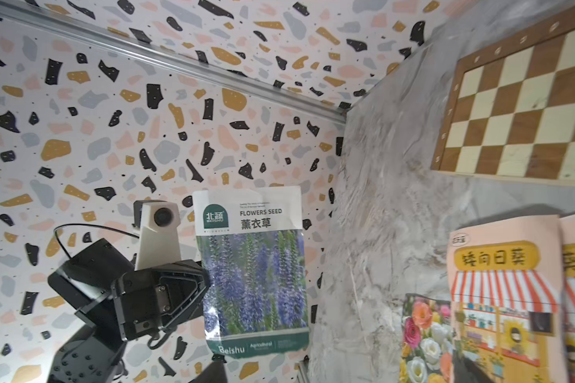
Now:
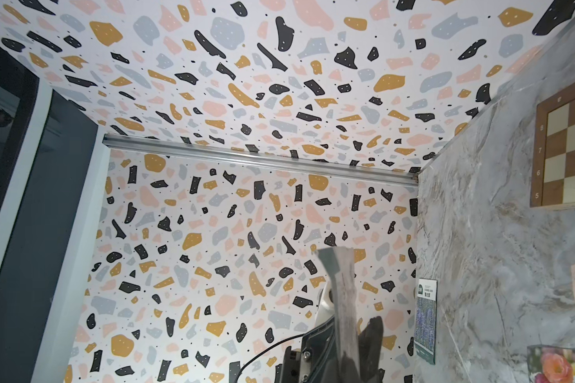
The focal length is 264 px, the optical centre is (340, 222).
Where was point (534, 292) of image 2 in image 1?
[419, 248]
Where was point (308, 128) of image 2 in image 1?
[216, 25]
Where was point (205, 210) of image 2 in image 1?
[73, 111]
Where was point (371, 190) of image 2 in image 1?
[296, 120]
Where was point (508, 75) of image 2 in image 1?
[444, 17]
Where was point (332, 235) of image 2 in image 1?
[248, 165]
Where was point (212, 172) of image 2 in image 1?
[81, 58]
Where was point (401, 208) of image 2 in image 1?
[327, 145]
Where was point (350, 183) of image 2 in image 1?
[273, 107]
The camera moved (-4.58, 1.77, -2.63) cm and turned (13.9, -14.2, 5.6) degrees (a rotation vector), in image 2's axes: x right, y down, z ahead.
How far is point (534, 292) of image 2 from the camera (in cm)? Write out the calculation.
In image 1: (419, 248)
Lens distortion: small
Without the rotation = (419, 248) rotated by (-13.9, 14.2, -5.6) degrees = (511, 310)
Parallax in x = 511 - 534 = -23 px
Pixels from centre = 511 - 340 = 171 px
Depth = (focal length * move right - pixels from centre * move ahead) / parallax = (264 * (-4.58) - 171 * (-2.63)) / (-23) = (-1209.12 - (-449.73)) / (-23) = -759.39 / (-23) = 33.0 cm
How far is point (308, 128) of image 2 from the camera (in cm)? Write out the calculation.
In image 1: (216, 25)
Lens distortion: small, but non-square pixels can throw off triangulation
Depth: about 66.2 cm
